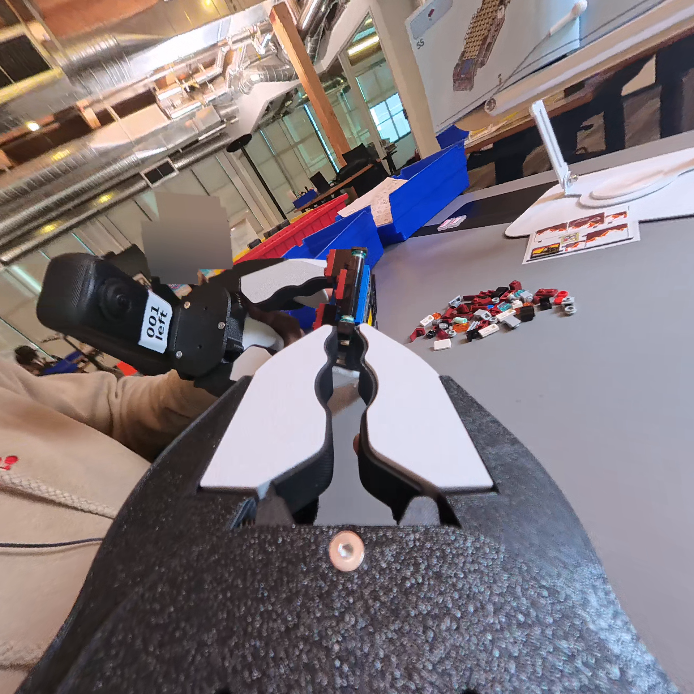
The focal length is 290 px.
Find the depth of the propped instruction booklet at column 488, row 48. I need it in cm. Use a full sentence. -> The distance between the lens and the propped instruction booklet at column 488, row 48 is 31 cm.
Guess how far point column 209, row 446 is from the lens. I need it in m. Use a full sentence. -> From where the picture was taken, point column 209, row 446 is about 0.07 m away.
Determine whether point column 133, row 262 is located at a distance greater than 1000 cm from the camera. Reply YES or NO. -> NO
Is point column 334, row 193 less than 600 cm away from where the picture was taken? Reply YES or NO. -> YES
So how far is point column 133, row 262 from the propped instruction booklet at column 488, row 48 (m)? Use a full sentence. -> The straight-line distance between point column 133, row 262 and the propped instruction booklet at column 488, row 48 is 5.79 m.
